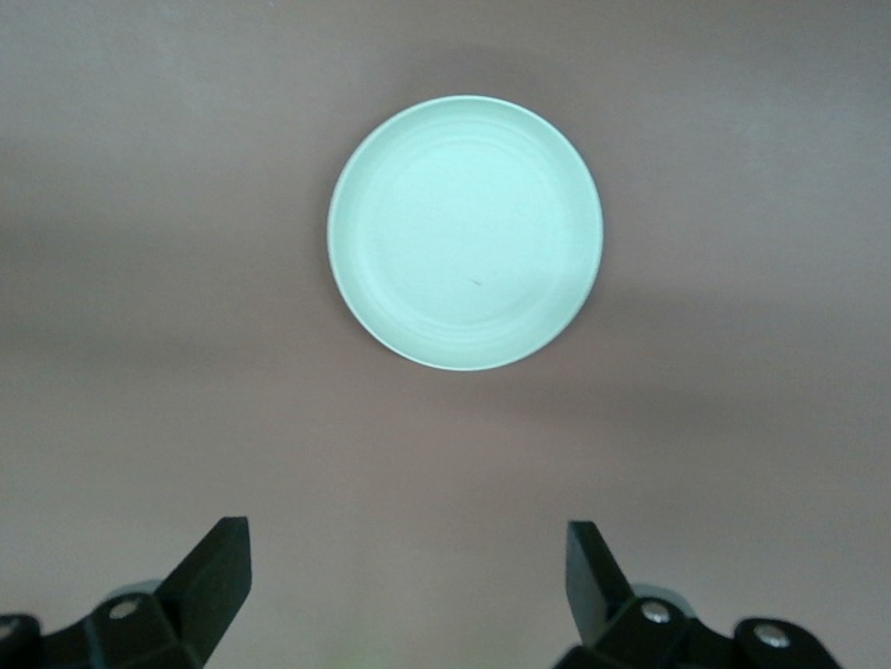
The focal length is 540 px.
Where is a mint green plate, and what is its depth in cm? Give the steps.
Location: (465, 219)
Edge pixels: (465, 96), (465, 370)
Apparent size = 370 − 96 = 274 px
True size ≈ 22.6 cm
Depth = focal length × true size / apparent size = 540 × 22.6 / 274 = 44.5 cm
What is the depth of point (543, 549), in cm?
56.3
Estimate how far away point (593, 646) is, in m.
0.09
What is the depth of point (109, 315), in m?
0.48
